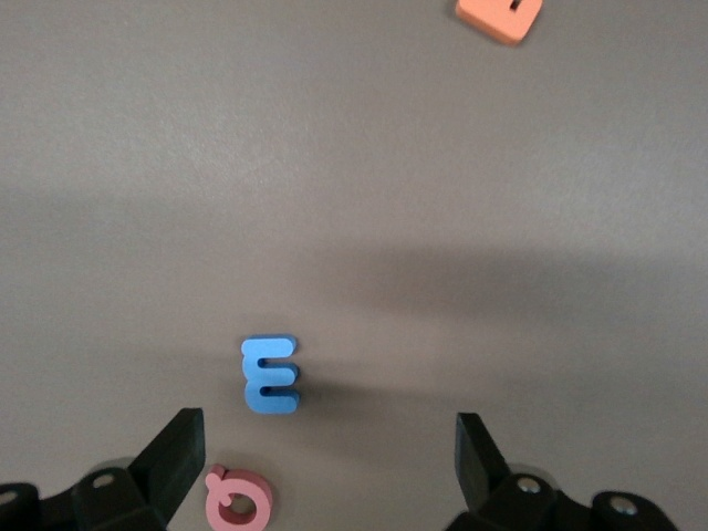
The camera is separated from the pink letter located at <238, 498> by 21 cm.
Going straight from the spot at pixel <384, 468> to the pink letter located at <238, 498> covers 8 cm.
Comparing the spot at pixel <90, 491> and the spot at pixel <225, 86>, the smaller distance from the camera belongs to the spot at pixel <90, 491>.
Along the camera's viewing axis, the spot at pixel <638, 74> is 19 cm out.
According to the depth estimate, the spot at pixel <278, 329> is 20 cm from the camera.
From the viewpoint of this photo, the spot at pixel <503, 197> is 19 cm away.
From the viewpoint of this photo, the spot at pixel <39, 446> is 21 cm away.
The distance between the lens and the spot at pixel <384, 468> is 21 cm.
